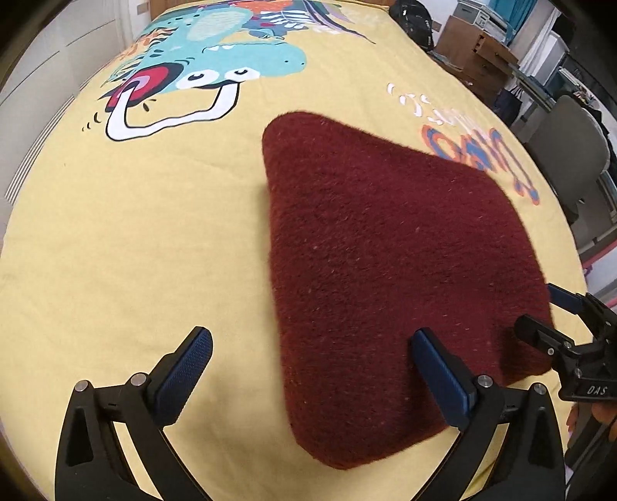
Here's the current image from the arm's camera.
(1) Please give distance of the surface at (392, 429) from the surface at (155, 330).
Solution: 0.187 m
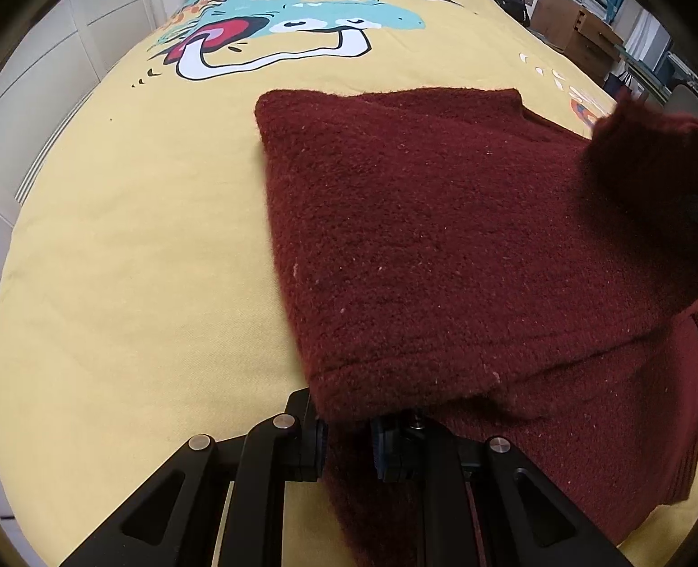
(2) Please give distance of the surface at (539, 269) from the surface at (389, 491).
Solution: 0.131 m
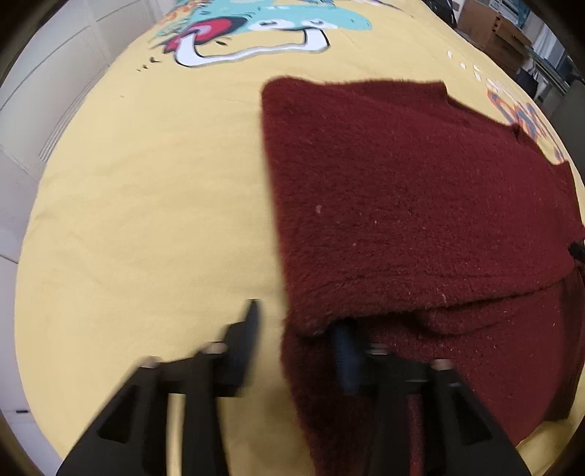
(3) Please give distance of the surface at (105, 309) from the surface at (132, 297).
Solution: 0.029 m
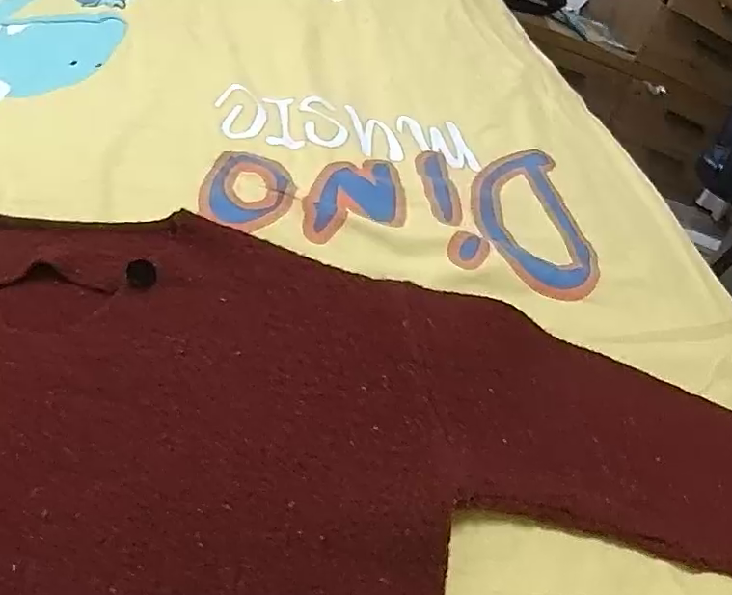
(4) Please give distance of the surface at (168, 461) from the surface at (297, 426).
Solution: 0.074 m
